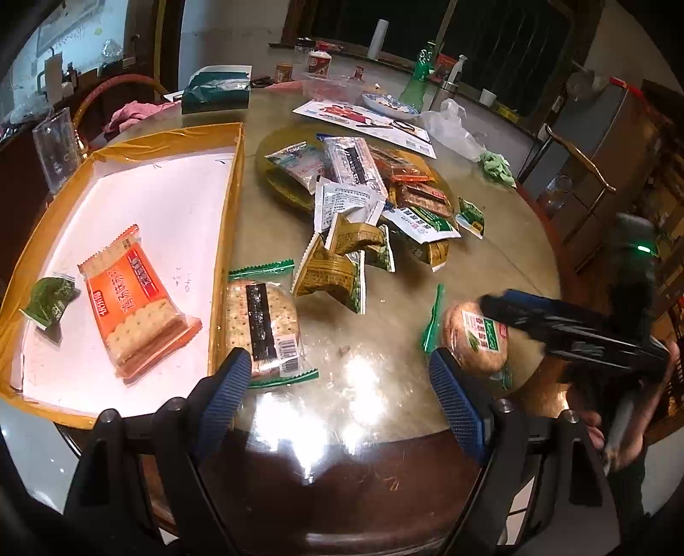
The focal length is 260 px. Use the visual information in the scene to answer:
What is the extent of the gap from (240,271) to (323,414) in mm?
127

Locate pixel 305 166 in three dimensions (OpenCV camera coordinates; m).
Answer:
(-0.042, -0.142, 0.300)

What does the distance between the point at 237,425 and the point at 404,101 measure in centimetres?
101.5

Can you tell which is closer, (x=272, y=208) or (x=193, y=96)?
(x=272, y=208)

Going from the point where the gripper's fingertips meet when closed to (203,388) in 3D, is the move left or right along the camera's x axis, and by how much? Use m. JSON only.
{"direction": "left", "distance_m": 0.048}

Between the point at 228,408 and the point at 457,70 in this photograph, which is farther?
the point at 457,70

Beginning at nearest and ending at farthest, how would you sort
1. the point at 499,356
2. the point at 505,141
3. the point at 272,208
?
the point at 499,356
the point at 272,208
the point at 505,141

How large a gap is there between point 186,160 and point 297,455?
337 mm

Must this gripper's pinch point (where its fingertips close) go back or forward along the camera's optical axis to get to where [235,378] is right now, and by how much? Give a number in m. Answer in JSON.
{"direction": "back", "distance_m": 0.036}

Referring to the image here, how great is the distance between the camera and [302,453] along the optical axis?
16.3 centimetres

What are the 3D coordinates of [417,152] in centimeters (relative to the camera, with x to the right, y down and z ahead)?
(16.1, -26.8, 48.0)

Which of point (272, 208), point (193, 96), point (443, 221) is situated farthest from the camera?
point (193, 96)

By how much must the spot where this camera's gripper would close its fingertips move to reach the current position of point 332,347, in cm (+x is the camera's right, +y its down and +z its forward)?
(-0.6, 2.1, 9.1)

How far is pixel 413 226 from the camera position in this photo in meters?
0.260

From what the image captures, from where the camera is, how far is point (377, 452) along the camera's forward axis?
17.4 centimetres

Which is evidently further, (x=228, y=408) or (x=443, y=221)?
(x=443, y=221)

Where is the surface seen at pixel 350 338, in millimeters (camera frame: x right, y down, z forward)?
(10, 50, 232)

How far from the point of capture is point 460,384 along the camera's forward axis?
0.275 feet

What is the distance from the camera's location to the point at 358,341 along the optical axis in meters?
0.232

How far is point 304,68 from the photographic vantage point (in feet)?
2.106

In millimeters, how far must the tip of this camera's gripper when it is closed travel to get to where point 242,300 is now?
83

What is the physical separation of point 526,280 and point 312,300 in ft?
1.164

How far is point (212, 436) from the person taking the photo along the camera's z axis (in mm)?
67

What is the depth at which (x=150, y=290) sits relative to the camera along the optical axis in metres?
0.138

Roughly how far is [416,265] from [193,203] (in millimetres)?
257

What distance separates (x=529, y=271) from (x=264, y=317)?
0.435 meters

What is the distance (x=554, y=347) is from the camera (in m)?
0.111
